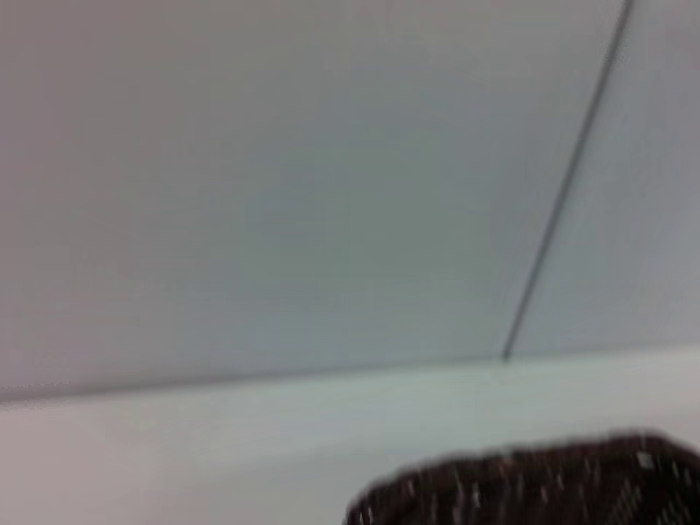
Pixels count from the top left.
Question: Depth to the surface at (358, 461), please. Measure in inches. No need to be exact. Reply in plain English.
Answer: The estimated depth of the surface at (358, 461) from the camera is 18 inches.

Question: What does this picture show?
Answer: It is a blurry close view of pale, plain panels split by a thin dark line, with a paler band below them and a dark brown, textured object poking in at the bottom right.

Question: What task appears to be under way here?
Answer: No clear task can be made out, as only a dark textured object near plain pale surfaces is visible.

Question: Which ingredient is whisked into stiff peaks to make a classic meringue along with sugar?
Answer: Egg whites are whisked into stiff peaks with sugar to make a meringue.

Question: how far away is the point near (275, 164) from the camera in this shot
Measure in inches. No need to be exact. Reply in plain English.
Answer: Relative to the camera, the point near (275, 164) sits at a depth of 16 inches.

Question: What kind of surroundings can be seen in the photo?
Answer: The surroundings are plain, smooth, pale grey and white surfaces with thin dark seams.

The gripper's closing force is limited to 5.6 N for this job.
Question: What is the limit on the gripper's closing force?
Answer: The closing force is limited to 5.6 N.

